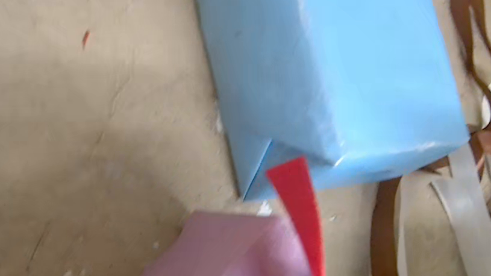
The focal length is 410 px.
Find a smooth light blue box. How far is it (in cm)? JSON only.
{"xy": [315, 6], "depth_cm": 19.2}
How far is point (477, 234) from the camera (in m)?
0.365
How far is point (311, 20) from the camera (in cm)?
19.0
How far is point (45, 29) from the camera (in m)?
0.201
